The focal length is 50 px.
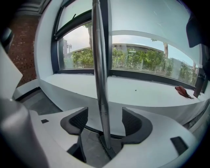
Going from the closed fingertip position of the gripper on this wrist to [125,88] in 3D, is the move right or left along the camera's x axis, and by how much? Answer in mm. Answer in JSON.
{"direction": "right", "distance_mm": 106}

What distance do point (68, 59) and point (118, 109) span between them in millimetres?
814

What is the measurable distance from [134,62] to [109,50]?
9.60 inches

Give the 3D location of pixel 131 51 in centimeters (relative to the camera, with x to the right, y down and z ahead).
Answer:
(22.8, -26.9, 35.5)

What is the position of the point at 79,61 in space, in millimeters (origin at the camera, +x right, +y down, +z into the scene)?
(-304, -257, 531)

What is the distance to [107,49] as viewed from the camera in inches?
11.63

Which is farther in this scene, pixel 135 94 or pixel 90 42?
pixel 90 42

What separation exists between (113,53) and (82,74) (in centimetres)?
35.0

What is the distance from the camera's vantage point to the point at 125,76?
1.224 ft

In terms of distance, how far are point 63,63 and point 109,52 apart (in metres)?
0.78

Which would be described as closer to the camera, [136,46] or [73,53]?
[136,46]

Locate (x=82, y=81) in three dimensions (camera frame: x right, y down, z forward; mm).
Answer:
(-136, -7, 291)

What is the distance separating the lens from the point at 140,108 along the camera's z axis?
126 mm

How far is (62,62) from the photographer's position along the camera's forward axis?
0.63 metres

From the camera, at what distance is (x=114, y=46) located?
37.6 centimetres

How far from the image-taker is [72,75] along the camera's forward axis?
1.511 feet

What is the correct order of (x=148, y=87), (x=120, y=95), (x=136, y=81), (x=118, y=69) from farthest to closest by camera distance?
(x=118, y=69) → (x=136, y=81) → (x=148, y=87) → (x=120, y=95)

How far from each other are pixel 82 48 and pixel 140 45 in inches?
22.55

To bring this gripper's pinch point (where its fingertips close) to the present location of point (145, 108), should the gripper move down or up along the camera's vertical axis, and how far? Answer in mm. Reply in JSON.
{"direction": "down", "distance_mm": 30}

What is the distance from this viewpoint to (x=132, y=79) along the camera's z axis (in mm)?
336

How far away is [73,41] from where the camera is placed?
457 millimetres

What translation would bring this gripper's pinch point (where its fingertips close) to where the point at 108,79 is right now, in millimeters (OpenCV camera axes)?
(33, -81, 229)

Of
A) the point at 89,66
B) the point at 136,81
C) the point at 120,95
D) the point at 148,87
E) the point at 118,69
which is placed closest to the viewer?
the point at 120,95

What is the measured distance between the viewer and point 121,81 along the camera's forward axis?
0.29m

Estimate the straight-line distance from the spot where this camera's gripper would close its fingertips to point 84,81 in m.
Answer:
0.23

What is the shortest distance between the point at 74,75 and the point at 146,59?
26.41 inches

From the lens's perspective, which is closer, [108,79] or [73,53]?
[108,79]
